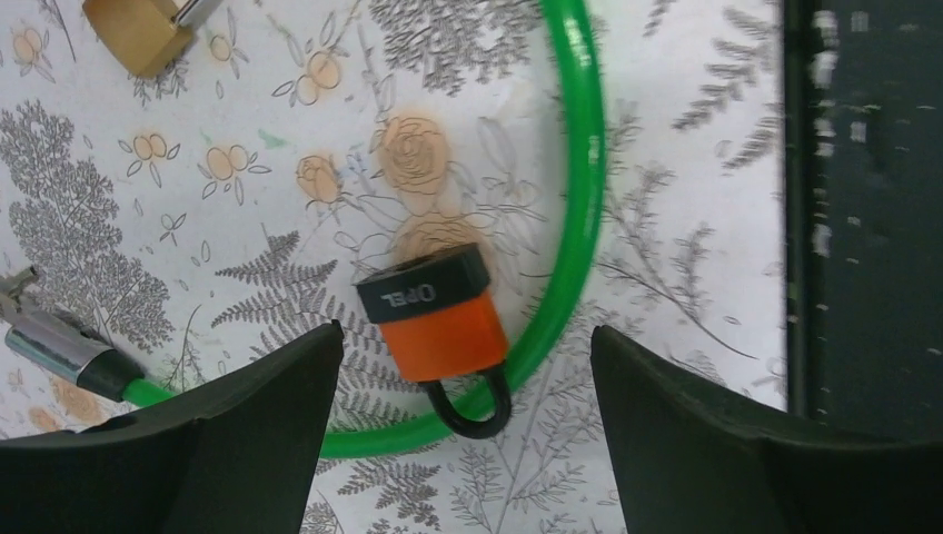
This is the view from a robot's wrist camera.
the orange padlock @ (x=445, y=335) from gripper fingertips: 1.6 cm.
